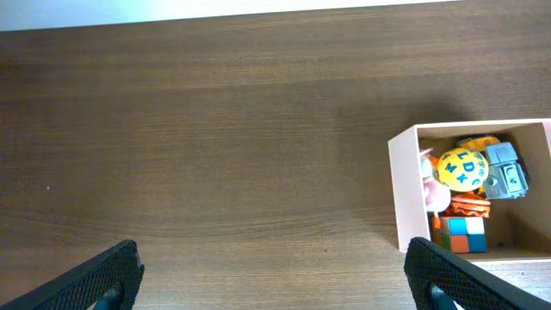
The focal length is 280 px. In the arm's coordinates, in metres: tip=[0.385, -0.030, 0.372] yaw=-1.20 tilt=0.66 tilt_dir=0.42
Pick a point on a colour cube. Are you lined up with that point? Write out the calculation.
Colour cube: at (460, 237)
Going straight down, the gripper lands at: (285, 220)
Gap right in the picture ≈ 0.258 m
Gap up in the picture ≈ -0.022 m
Picture right, in the arm's axes = (cos(yaw), sin(yaw)) = (cos(-1.20), sin(-1.20)) = (0.362, -0.932)
Picture up, in the arm's axes = (-sin(yaw), cos(yaw)) = (0.932, 0.362)
Move = gap right × picture right + gap up × picture up = 0.258 × (0.362, -0.932) + (-0.022) × (0.932, 0.362) = (0.073, -0.248) m
Target = tip + move = (0.385, -0.030) + (0.073, -0.248) = (0.458, -0.278) m
Length of the move = √(0.073² + (-0.248)²) = 0.259 m
Lined up (within 0.02 m)? 0.259 ≥ 0.02, so no
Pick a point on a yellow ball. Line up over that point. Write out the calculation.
Yellow ball: at (461, 168)
Going straight down, the gripper lands at: (285, 220)
Gap right in the picture ≈ 0.254 m
Gap up in the picture ≈ 0.076 m
Picture right, in the arm's axes = (cos(yaw), sin(yaw)) = (cos(-1.20), sin(-1.20)) = (0.362, -0.932)
Picture up, in the arm's axes = (-sin(yaw), cos(yaw)) = (0.932, 0.362)
Move = gap right × picture right + gap up × picture up = 0.254 × (0.362, -0.932) + 0.076 × (0.932, 0.362) = (0.163, -0.209) m
Target = tip + move = (0.385, -0.030) + (0.163, -0.209) = (0.548, -0.239) m
Length of the move = √(0.163² + (-0.209)²) = 0.265 m
Lined up before the move (within 0.02 m)? 0.265 ≥ 0.02, so no
